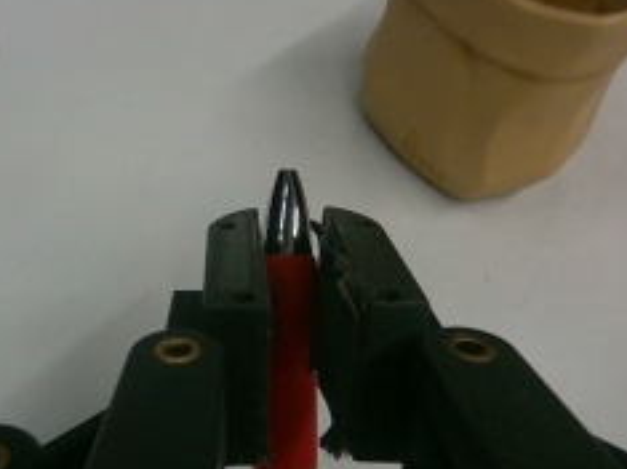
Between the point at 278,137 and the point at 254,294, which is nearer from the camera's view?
the point at 254,294

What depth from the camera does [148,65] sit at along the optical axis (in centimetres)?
22.9

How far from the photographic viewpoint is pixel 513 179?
21.0 cm

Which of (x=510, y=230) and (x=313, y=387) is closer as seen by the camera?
(x=313, y=387)

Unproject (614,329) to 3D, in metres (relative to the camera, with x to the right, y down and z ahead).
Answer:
(0.100, 0.032, 0.208)

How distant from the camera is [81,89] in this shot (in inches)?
8.53

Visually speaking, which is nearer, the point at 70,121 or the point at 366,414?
the point at 366,414

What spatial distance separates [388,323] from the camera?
3.12 inches

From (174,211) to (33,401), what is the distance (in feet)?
0.25

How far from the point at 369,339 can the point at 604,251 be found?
0.17 meters

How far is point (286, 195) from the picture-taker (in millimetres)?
108

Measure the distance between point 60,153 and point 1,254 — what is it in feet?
0.14

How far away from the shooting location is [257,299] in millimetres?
79

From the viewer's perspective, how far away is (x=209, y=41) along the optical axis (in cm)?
24.2

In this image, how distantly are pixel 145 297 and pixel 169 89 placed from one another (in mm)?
90

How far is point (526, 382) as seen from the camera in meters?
0.07

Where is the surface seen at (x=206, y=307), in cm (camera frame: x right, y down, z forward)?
(-1.5, 1.0, 7.7)
